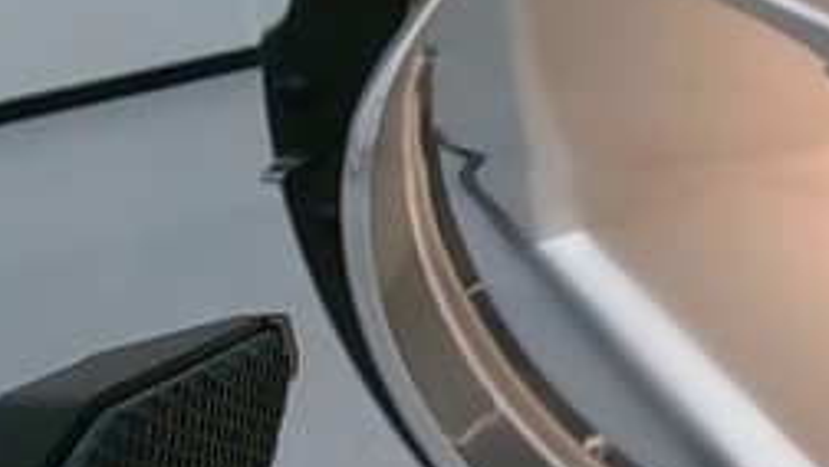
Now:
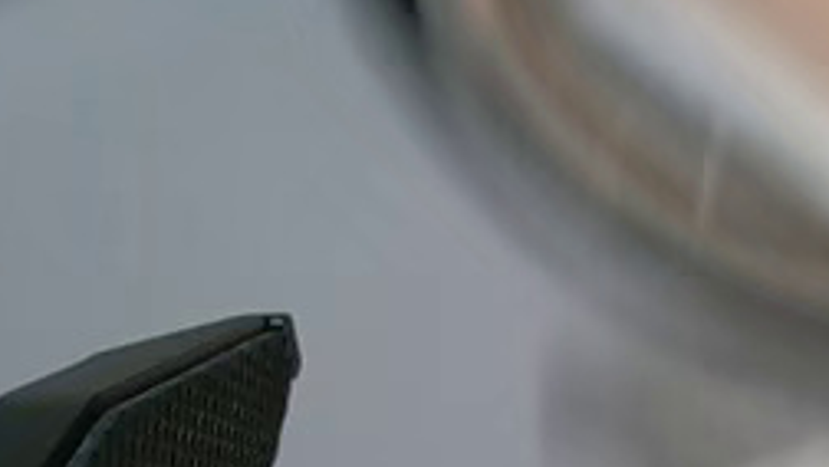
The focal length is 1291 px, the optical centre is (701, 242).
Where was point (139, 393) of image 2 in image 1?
on the gripper
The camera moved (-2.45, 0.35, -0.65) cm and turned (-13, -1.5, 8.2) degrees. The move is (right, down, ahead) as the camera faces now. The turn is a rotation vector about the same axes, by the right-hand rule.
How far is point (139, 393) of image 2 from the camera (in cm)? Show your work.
Match in image 1: it moves with the camera, so can't triangulate
Depth by eye ≈ 8.8 cm
